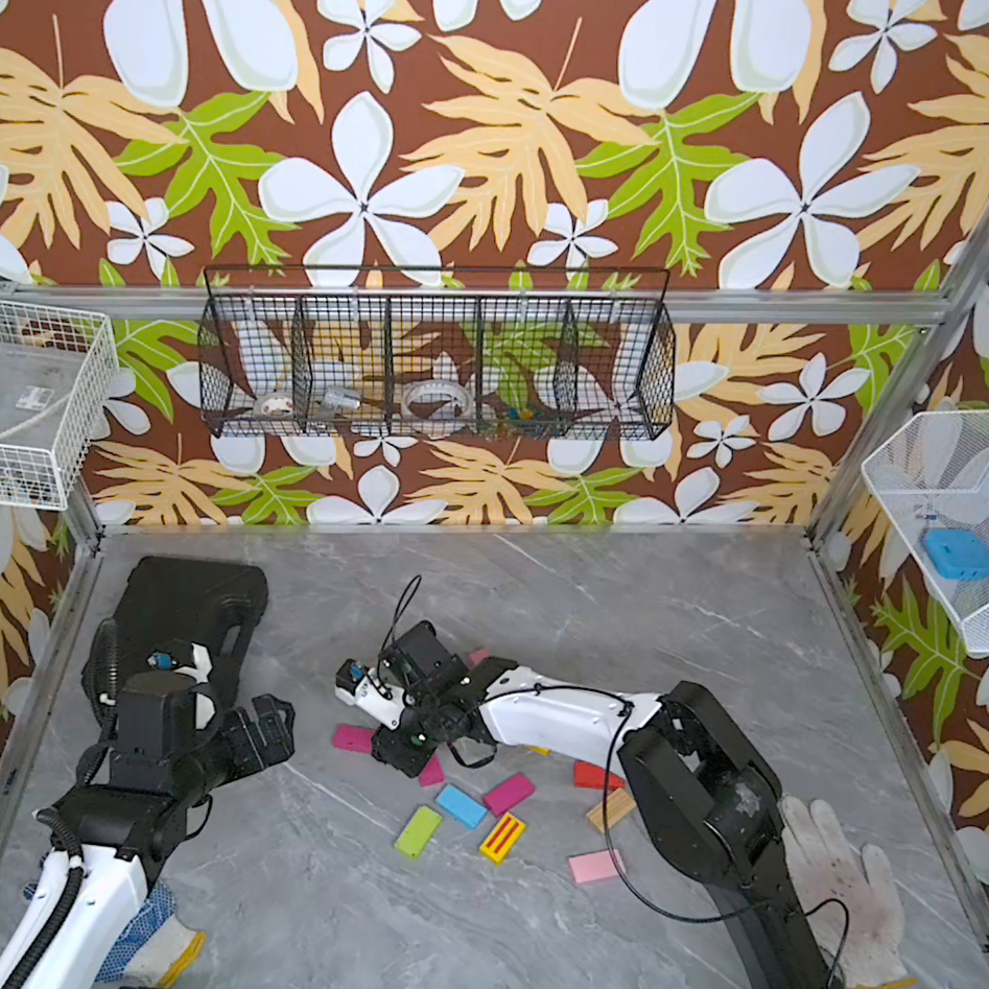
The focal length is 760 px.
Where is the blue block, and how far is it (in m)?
(467, 809), 0.922 m
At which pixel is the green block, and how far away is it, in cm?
(411, 841), 90.2 cm
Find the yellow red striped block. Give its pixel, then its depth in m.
(504, 837), 0.900 m
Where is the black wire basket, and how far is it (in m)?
(338, 353), 1.016 m
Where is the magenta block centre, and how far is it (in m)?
(511, 793), 0.949 m
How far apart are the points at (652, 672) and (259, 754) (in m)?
0.592
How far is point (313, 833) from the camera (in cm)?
91.6
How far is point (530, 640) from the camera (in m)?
1.103
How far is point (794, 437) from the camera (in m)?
1.135
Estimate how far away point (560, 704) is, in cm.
65.8
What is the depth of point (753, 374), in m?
1.045
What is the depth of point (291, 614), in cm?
112.1
